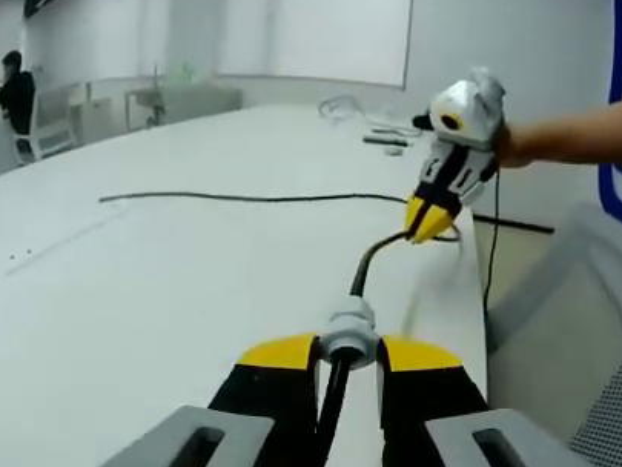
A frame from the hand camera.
1. Can you tell how far the gland near x=349, y=332 is from the camera?
around 0.12 meters
2. Camera-to-spot at x=183, y=74 range?
around 2.84 meters
3. how far between the spot at x=588, y=20 and the spot at x=123, y=96
around 4.40 meters
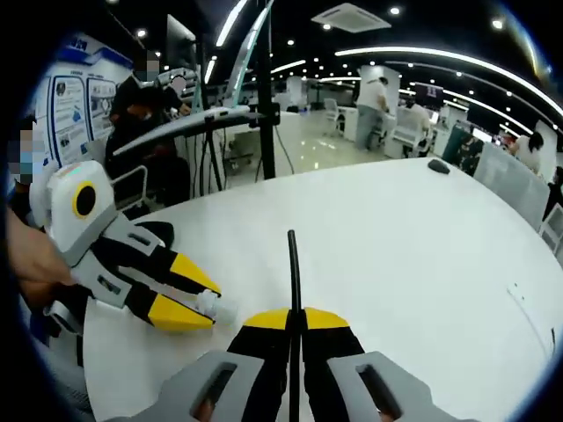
4. Can you tell how far the spot at x=429, y=246 is from the camera?
around 0.21 meters
5. Camera-to-spot at x=187, y=241 range?
around 0.22 meters
6. how far between the spot at x=416, y=223 and the spot at x=234, y=288
around 0.28 meters
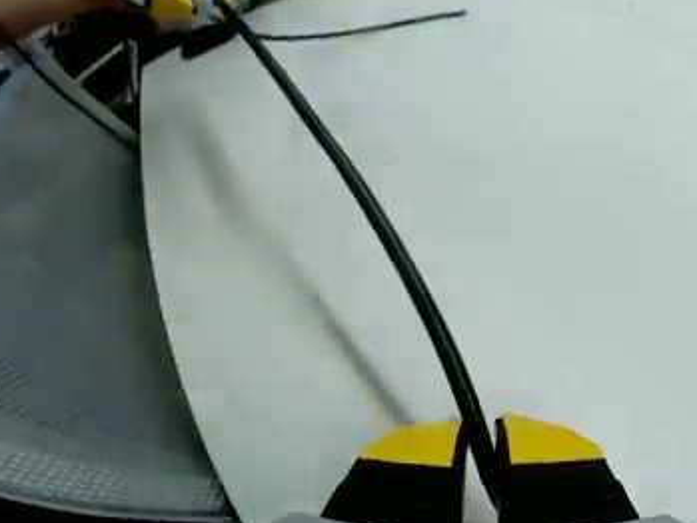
7. Can you tell how far the spot at x=168, y=470 is from the camera?
around 0.18 meters
8. Camera-to-spot at x=154, y=142 range?
around 0.39 meters
9. how far between the spot at x=154, y=142 and the spot at x=634, y=490
around 0.46 meters
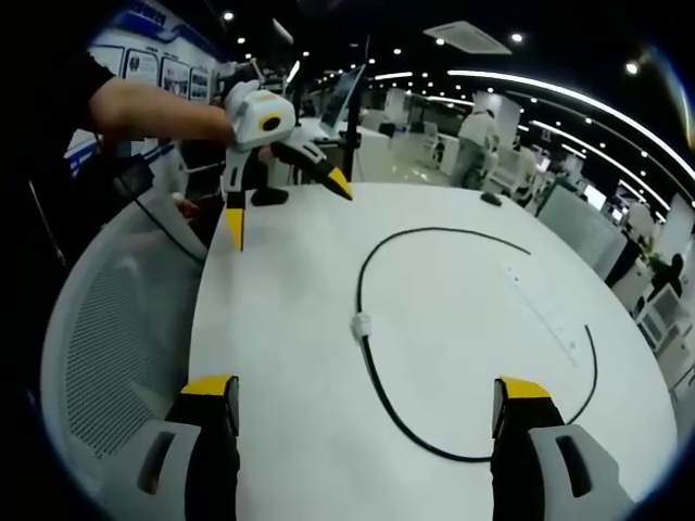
10. Can you tell how far the spot at x=227, y=383 is from the camera?
around 0.09 meters
11. Camera-to-spot at x=438, y=297 range?
around 0.36 meters
12. how far between the gland near x=361, y=323 and the spot at x=260, y=326
around 0.13 meters
